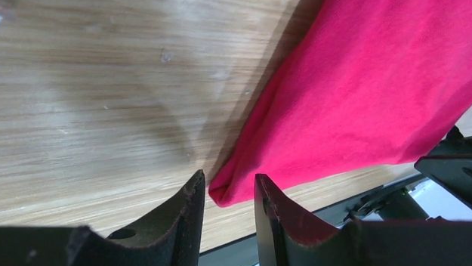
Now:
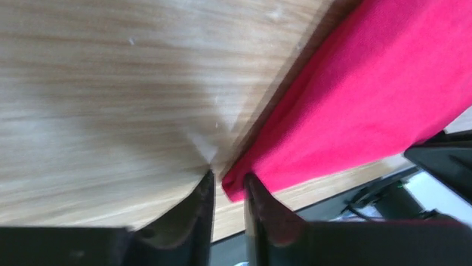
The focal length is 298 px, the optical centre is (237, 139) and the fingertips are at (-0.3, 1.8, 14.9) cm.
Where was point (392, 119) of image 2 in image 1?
[370, 129]
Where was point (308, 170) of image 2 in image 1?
[289, 177]
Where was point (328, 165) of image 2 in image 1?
[309, 173]
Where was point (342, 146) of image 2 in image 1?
[322, 154]
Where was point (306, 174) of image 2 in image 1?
[288, 181]
